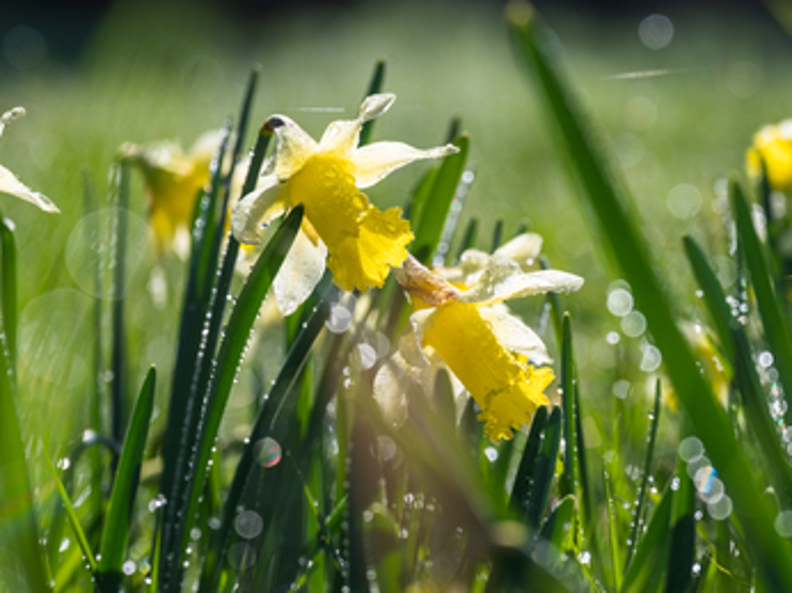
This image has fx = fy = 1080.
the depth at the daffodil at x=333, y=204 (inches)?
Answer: 11.2 in.
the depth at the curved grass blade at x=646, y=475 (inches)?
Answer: 11.5 in.
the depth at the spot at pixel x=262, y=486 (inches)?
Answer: 11.7 in.
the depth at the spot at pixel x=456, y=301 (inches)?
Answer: 11.7 in.
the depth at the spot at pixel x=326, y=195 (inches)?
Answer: 11.2 in.
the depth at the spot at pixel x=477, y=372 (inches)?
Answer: 11.6 in.
